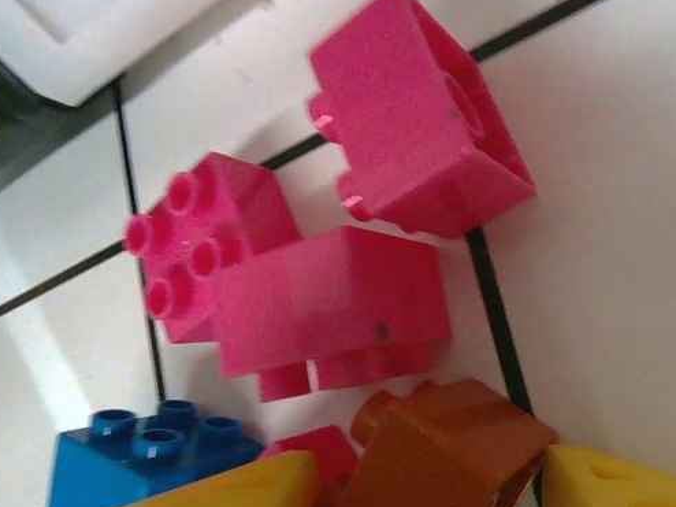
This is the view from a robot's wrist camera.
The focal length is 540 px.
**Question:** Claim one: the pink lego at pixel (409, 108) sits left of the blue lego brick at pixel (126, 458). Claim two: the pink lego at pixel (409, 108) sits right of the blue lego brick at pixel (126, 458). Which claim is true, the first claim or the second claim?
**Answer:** the second claim

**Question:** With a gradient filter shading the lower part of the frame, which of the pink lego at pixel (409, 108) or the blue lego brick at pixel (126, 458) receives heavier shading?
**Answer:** the blue lego brick

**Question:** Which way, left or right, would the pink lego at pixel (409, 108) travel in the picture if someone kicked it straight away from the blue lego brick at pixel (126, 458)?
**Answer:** right

